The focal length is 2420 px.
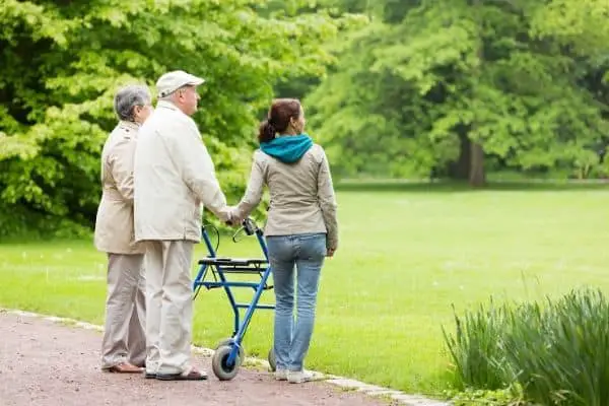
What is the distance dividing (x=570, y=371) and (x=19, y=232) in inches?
1174

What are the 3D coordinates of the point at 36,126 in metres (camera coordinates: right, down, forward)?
(-4.29, -1.22, 38.56)

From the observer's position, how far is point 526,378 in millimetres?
12552

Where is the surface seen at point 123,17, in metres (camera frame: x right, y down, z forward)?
(-2.87, -2.93, 38.26)

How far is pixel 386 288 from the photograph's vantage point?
28.0m

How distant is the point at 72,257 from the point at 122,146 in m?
18.1

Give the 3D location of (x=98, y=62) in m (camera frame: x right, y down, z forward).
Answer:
(-3.37, -2.30, 39.56)

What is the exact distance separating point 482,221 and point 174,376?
39528mm

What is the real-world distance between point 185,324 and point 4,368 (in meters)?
1.49

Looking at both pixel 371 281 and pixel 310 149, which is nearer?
pixel 310 149

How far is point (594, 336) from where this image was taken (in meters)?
12.3

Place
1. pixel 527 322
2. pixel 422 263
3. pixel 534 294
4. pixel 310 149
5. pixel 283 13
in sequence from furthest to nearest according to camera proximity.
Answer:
pixel 283 13 > pixel 422 263 > pixel 534 294 > pixel 310 149 > pixel 527 322

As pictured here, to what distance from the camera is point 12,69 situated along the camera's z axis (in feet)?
137

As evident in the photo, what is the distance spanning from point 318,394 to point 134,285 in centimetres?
230

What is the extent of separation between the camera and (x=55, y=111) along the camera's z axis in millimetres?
38264

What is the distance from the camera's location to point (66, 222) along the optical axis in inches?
1636

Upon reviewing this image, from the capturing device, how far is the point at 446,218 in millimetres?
57436

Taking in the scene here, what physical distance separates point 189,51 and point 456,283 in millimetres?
14624

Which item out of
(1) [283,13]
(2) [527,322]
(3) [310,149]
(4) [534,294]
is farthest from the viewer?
(1) [283,13]

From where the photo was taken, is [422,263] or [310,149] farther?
[422,263]

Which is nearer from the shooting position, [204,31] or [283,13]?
[204,31]

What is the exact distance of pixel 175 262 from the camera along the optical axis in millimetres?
15478

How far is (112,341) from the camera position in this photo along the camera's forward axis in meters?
16.2
